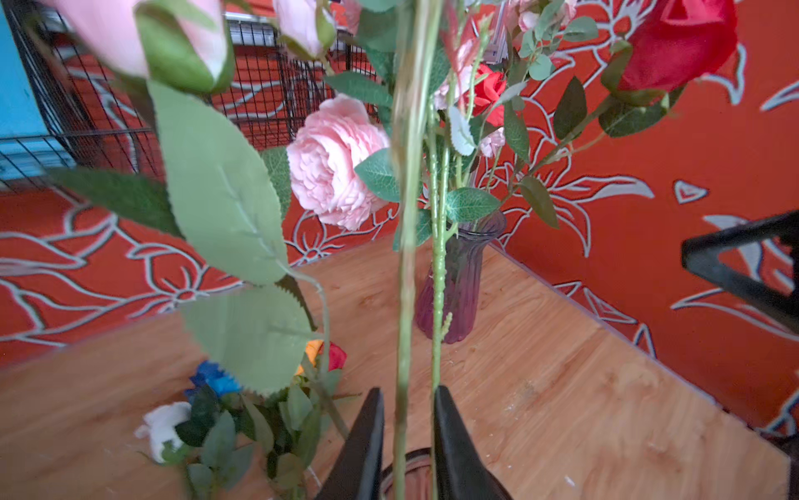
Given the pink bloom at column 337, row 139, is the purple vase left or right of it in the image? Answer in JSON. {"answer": "right"}
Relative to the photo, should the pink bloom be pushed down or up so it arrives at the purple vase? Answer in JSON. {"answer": "down"}
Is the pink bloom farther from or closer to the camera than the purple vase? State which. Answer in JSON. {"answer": "closer"}
